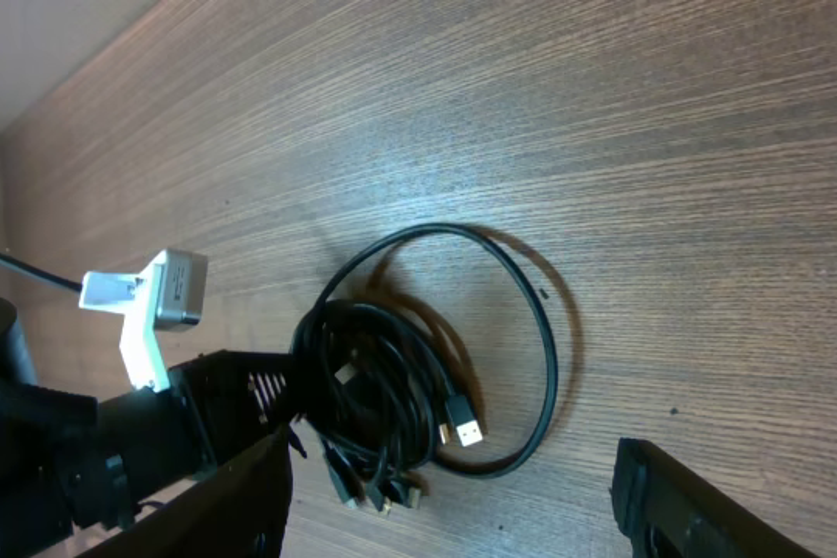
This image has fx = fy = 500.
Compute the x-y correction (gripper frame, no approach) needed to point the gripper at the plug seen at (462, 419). right by 0.1 cm / down by 12.2 cm
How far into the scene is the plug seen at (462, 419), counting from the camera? 28.7 cm
